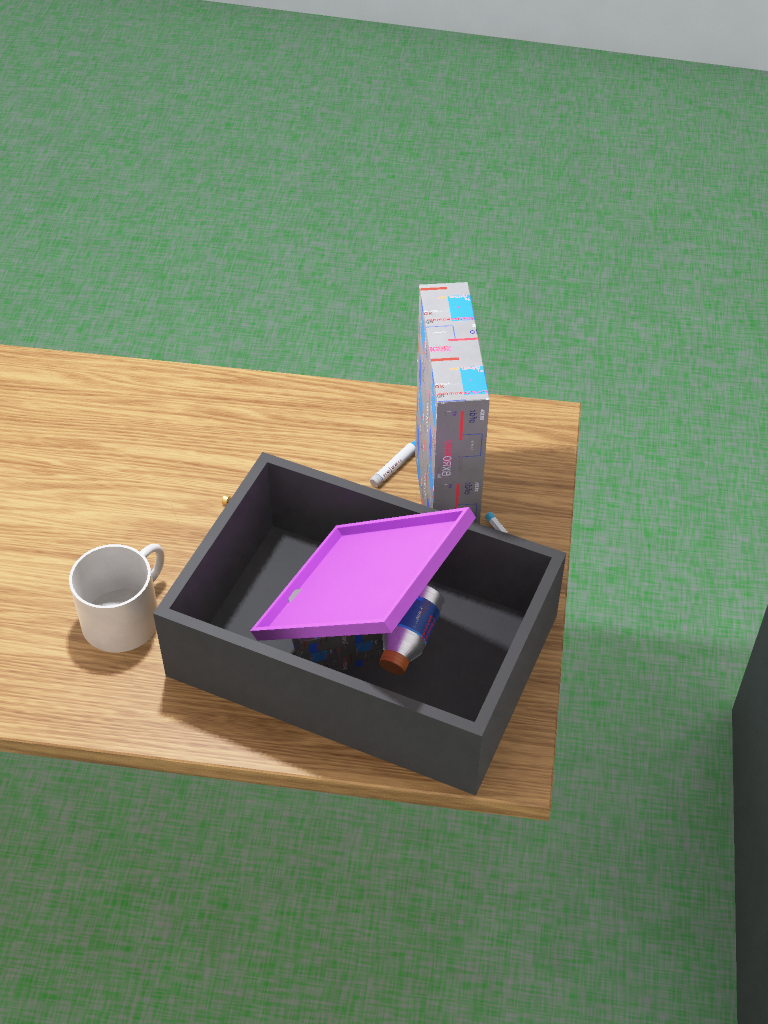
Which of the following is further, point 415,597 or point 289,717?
point 289,717

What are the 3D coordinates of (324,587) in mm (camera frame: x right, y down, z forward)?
(-66, 84, 1605)

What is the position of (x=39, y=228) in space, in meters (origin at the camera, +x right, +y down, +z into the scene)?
(-0.782, -0.643, 3.276)

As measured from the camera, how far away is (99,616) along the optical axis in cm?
161.6

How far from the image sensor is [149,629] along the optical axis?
1670 mm

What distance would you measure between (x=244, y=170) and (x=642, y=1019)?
2152mm

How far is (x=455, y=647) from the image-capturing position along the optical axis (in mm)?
1670

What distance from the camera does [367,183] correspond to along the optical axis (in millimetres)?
3386

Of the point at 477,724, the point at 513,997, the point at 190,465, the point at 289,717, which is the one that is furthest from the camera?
the point at 513,997

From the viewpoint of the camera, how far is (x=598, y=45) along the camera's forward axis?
3747 mm

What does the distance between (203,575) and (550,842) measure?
925 mm

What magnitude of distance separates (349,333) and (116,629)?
4.992 ft

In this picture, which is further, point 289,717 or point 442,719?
point 289,717

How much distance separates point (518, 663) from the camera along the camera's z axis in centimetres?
153.5

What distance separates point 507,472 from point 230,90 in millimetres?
2120

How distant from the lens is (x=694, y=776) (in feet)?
7.741

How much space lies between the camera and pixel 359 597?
5.052 feet
